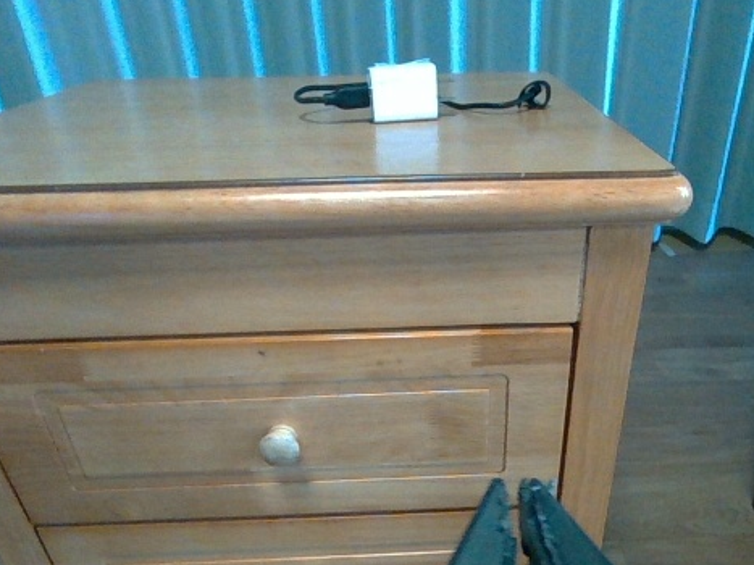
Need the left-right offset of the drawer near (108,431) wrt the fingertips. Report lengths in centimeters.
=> For the drawer near (108,431): 22.6 centimeters to the left.
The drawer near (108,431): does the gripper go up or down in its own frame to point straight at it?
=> To aim directly at the drawer near (108,431), the end effector must shift, in its own frame, down.
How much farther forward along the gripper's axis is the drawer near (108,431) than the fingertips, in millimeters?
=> Estimated 251 millimeters.
